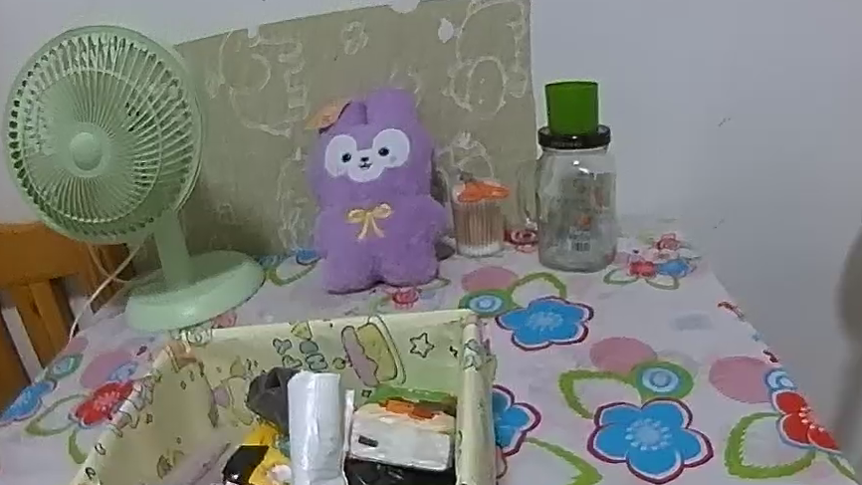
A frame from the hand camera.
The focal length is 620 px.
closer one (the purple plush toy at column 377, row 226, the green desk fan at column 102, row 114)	the green desk fan
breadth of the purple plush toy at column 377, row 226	123 millimeters
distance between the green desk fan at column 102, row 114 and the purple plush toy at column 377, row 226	292 millimeters
